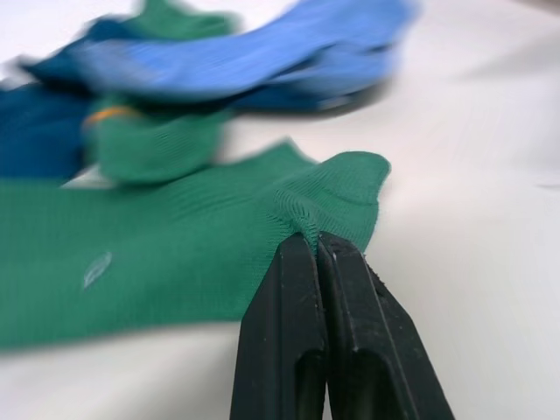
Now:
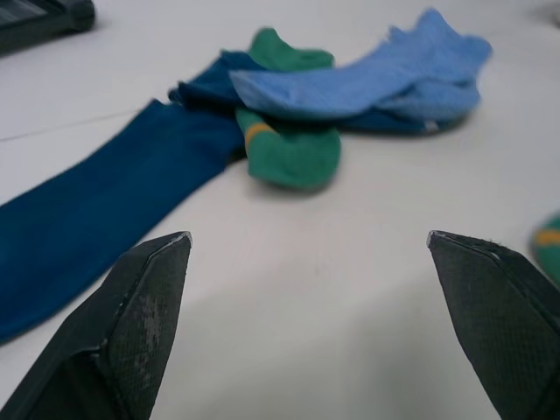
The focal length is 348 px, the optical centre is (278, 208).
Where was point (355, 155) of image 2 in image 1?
[248, 139]
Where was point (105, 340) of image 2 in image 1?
on the gripper
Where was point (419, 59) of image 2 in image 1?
[333, 23]
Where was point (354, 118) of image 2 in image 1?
[244, 95]
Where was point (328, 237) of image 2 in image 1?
hidden
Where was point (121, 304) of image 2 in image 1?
on the gripper
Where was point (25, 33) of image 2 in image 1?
out of view
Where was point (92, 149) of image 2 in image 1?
out of view
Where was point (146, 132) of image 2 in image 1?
out of view
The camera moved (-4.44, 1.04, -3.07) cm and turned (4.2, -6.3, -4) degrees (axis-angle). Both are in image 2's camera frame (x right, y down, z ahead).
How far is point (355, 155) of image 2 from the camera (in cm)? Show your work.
In image 1: (248, 139)
Lens distortion: small
Corrected for the turn = (248, 139) rotated by (-4.2, 6.3, 4) degrees = (290, 165)
Parallax in x = 290 - 355 = -65 px
Pixels from centre = 290 - 278 = 12 px
Depth = (focal length * move right - pixels from centre * move ahead) / parallax = (348 * (-4.44) - 12 * (-3.07)) / (-65) = (-1545.12 - (-36.84)) / (-65) = -1508.28 / (-65) = 23.2 cm
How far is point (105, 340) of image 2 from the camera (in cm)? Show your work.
In image 1: it moves with the camera, so can't triangulate
Depth by eye: about 5.5 cm
